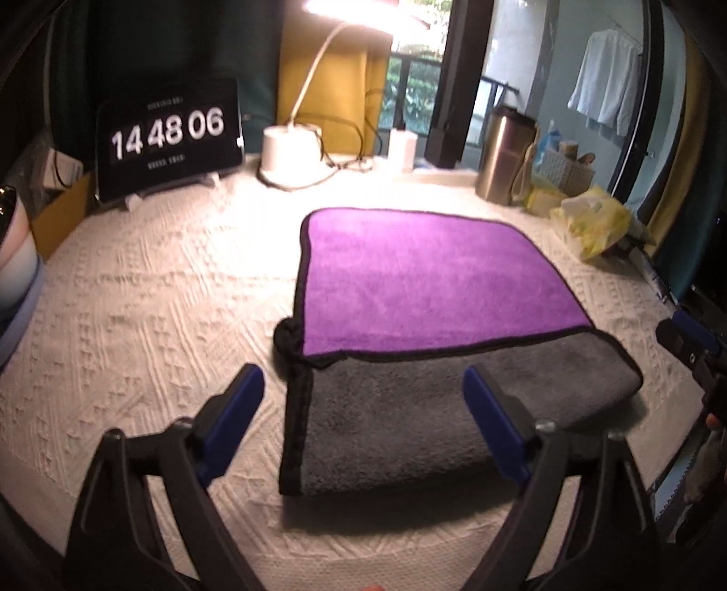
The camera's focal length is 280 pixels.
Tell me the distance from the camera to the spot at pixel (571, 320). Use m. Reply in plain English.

It's roughly 0.225 m from the lens.

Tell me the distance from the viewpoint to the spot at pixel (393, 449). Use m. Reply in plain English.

Roughly 0.123 m from the viewpoint.

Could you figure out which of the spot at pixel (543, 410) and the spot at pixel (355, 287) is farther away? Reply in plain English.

It would be the spot at pixel (355, 287).

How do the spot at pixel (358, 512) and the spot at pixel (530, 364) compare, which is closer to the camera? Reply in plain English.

Closer: the spot at pixel (358, 512)

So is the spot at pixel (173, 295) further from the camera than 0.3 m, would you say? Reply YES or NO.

NO

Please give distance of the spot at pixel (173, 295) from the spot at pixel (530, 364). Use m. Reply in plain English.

roughly 0.291 m

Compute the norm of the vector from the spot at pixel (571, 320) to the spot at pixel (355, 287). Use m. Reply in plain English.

Around 0.222 m, point to point.

